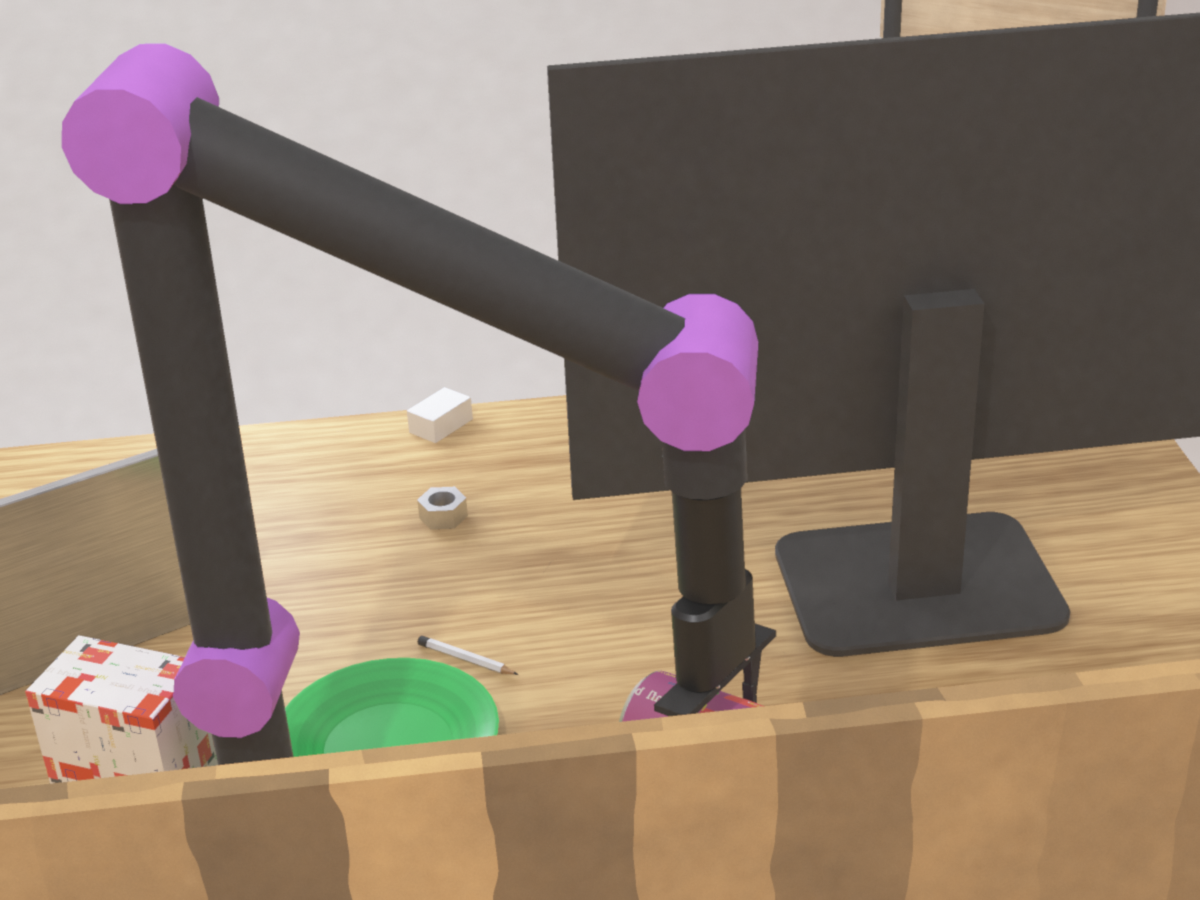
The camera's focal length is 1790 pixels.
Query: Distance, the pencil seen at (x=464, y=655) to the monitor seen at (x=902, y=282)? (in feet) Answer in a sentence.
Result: That's roughly 1.5 feet.
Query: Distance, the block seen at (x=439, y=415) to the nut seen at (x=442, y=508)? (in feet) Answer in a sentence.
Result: That's roughly 0.5 feet.
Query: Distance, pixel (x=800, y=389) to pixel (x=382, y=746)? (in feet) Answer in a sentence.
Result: That's roughly 1.4 feet.
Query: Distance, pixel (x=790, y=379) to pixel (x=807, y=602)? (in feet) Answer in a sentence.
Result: That's roughly 0.7 feet.
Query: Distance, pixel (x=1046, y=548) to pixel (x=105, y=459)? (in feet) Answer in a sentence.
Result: That's roughly 2.9 feet.
